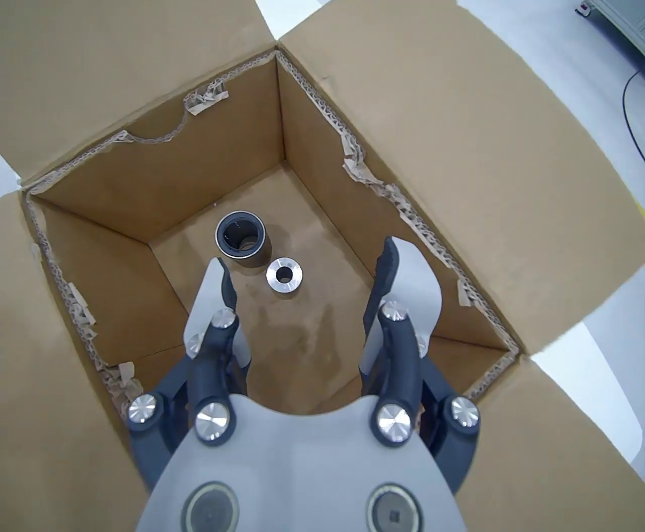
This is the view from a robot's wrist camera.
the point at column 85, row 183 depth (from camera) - 7.4 inches
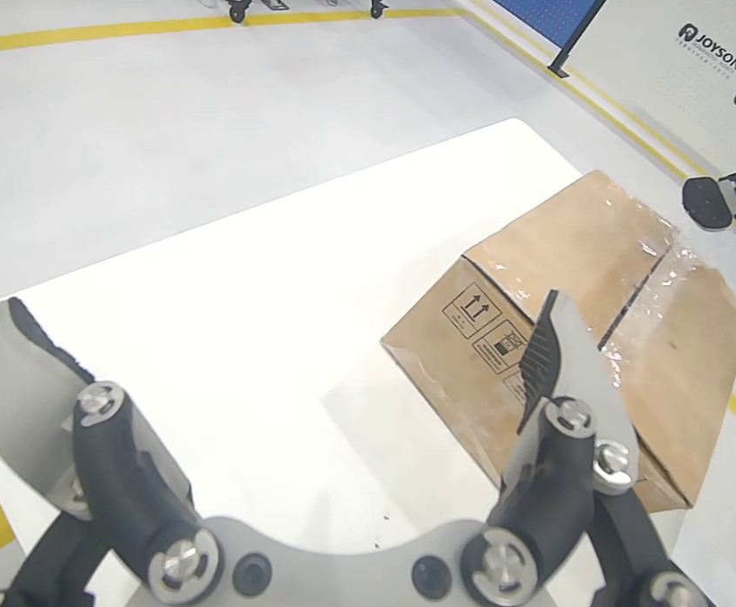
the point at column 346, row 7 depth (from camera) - 91.3 inches
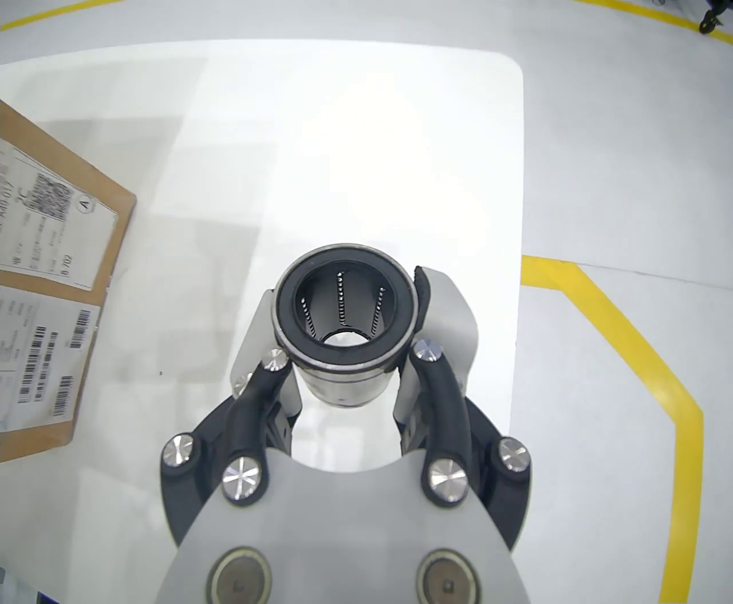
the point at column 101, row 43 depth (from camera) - 50.8 inches
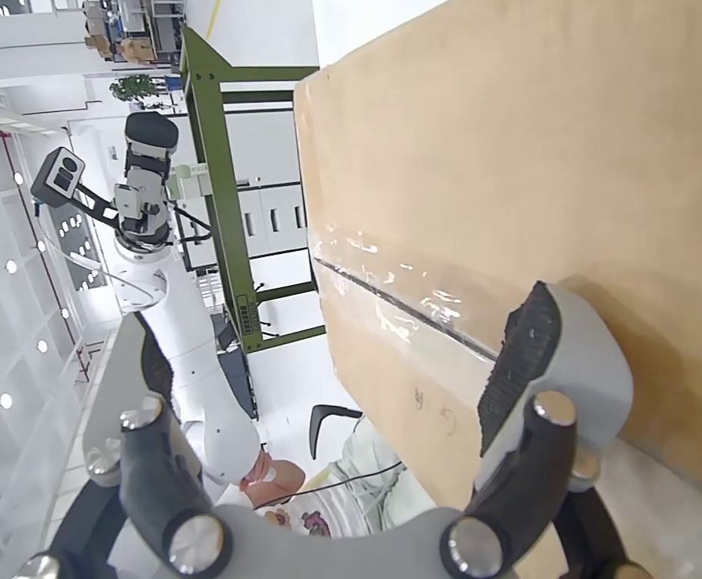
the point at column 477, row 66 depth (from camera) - 4.1 inches
